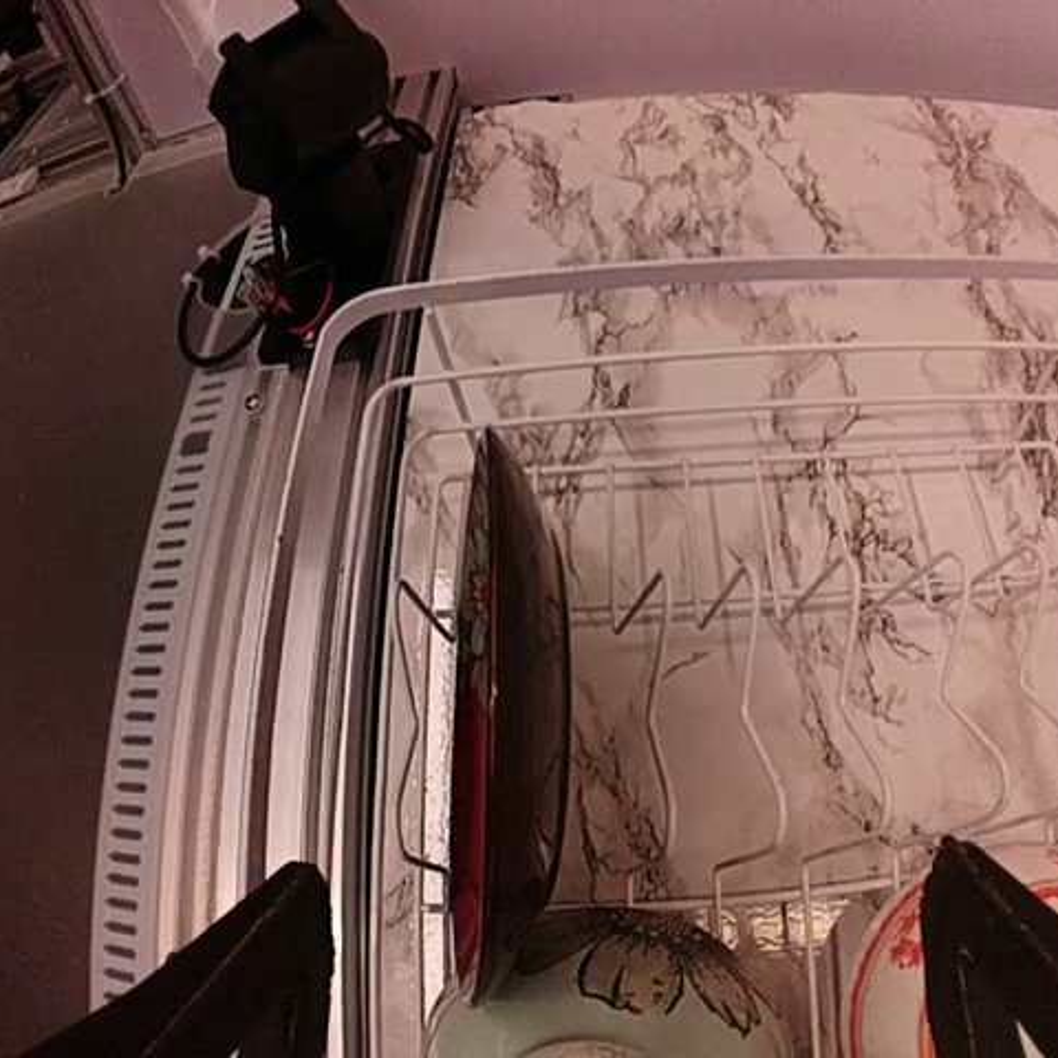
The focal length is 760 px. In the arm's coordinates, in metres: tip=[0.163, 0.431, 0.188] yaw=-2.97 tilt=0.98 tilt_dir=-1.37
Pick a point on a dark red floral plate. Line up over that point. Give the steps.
Dark red floral plate: pixel (505, 728)
Going straight down, the gripper lands at: (642, 919)
Offset right in the picture ≈ -0.022 m
Offset up in the picture ≈ 0.033 m
Picture right, in the arm's axes = (cos(yaw), sin(yaw)) = (cos(-2.97), sin(-2.97)) = (-0.985, -0.171)
Picture up, in the arm's axes = (-sin(yaw), cos(yaw)) = (0.171, -0.985)
Move = offset right × picture right + offset up × picture up = -0.022 × (-0.985, -0.171) + 0.033 × (0.171, -0.985) = (0.027, -0.029) m
Target = tip + move = (0.163, 0.431) + (0.027, -0.029) = (0.190, 0.402) m
Length of the move = √(0.027² + (-0.029)²) = 0.040 m
Lined up to begin with (within 0.02 m)? 0.040 ≥ 0.02, so no
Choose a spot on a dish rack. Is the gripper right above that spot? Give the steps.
Dish rack: pixel (765, 270)
Going straight down, the gripper lands at: (642, 919)
Offset right in the picture ≈ 0.047 m
Offset up in the picture ≈ 0.187 m
Picture right, in the arm's axes = (cos(yaw), sin(yaw)) = (cos(-2.97), sin(-2.97)) = (-0.985, -0.171)
Picture up, in the arm's axes = (-sin(yaw), cos(yaw)) = (0.171, -0.985)
Move = offset right × picture right + offset up × picture up = 0.047 × (-0.985, -0.171) + 0.187 × (0.171, -0.985) = (-0.014, -0.192) m
Target = tip + move = (0.163, 0.431) + (-0.014, -0.192) = (0.149, 0.239) m
Length of the move = √((-0.014)² + (-0.192)²) = 0.193 m
Lined up (within 0.02 m)? 0.193 ≥ 0.02, so no
